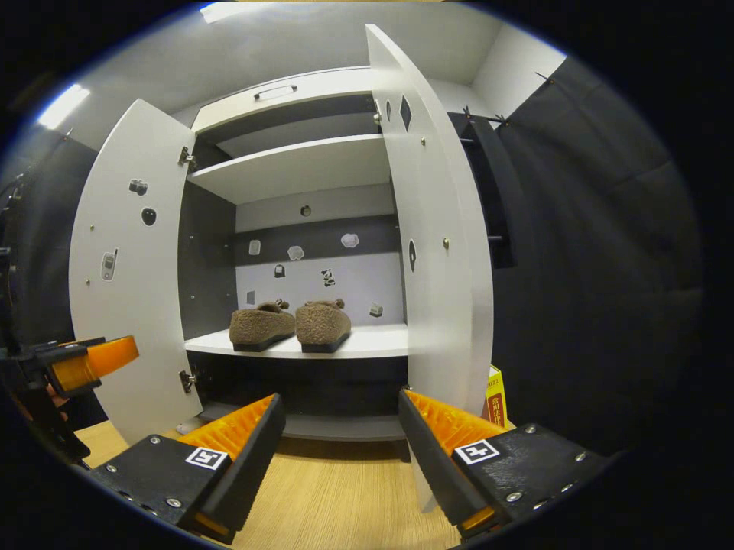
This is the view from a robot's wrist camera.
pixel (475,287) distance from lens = 12.0 centimetres
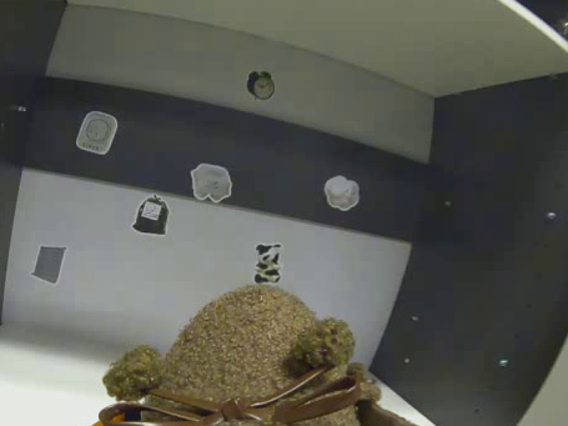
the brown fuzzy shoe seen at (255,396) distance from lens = 11.9 centimetres
